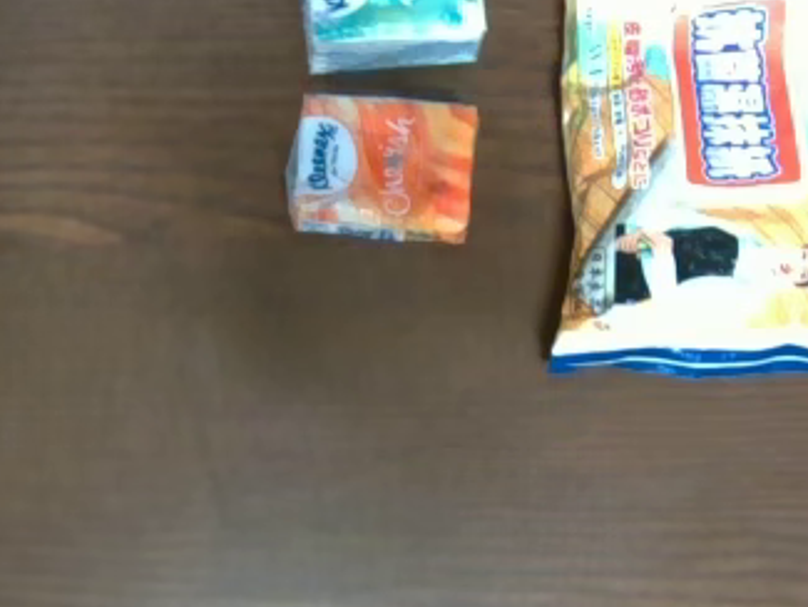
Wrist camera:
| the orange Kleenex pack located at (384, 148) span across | 7cm. |
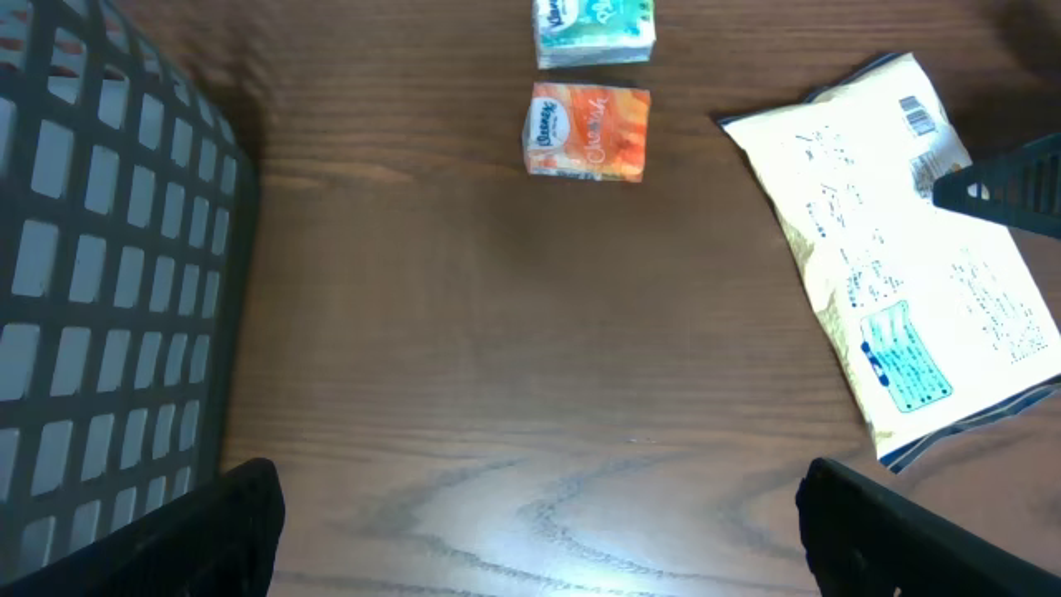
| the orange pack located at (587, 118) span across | 7cm. |
